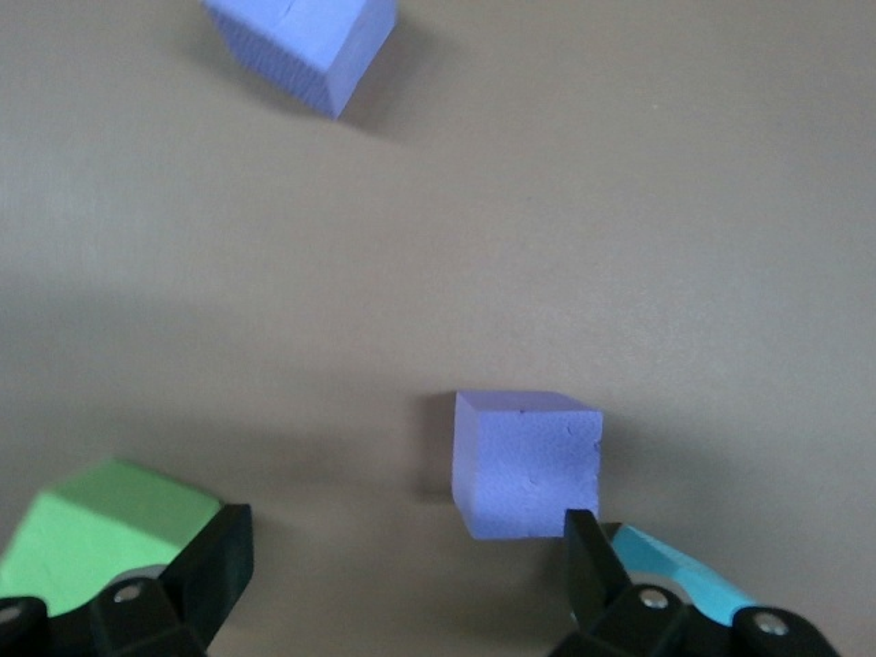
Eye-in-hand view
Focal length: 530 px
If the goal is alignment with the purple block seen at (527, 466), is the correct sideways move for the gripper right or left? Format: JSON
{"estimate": "right"}
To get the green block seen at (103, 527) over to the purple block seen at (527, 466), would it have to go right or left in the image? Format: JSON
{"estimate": "right"}
